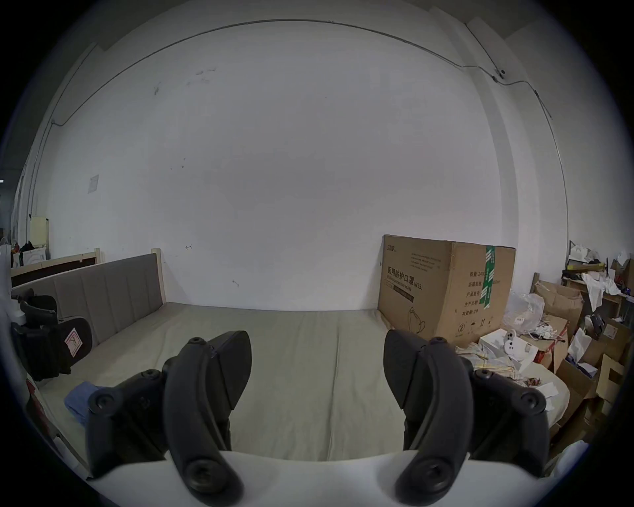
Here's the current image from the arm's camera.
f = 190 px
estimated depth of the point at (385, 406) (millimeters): 413
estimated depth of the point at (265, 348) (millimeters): 717
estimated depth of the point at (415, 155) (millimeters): 1093
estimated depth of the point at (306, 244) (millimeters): 1110
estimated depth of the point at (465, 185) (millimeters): 1154
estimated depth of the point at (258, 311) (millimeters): 1090
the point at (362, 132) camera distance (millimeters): 1046
